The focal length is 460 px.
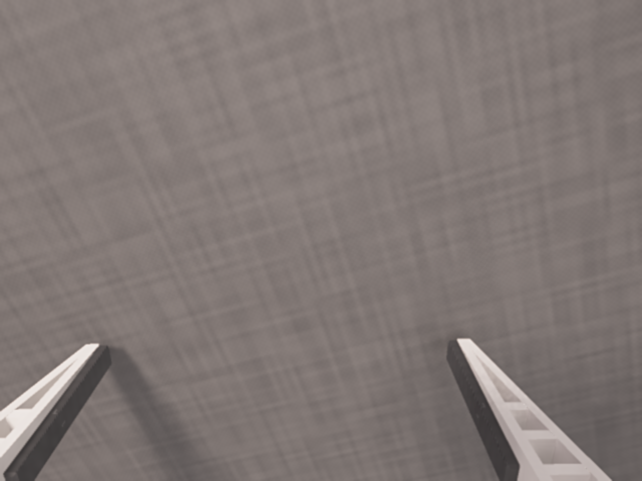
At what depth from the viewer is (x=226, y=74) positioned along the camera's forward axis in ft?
0.31

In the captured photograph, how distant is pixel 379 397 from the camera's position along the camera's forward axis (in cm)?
12.6

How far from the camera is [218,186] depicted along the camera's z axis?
4.06 inches

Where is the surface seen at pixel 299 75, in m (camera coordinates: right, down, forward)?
(-0.004, -0.034, 0.094)

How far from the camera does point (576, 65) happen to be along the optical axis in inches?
3.65

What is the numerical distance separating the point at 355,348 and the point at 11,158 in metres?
0.09

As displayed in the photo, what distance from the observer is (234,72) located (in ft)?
0.31

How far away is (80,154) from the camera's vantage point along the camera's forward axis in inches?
3.95

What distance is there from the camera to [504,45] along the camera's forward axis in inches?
3.60

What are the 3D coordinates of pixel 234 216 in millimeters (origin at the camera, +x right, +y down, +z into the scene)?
(-20, -5, 106)

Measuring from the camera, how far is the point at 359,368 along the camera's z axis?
12.3cm

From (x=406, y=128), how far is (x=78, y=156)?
0.07 m

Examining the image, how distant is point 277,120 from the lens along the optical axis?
0.319ft

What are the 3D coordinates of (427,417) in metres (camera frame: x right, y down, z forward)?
(0.030, 0.050, 0.129)
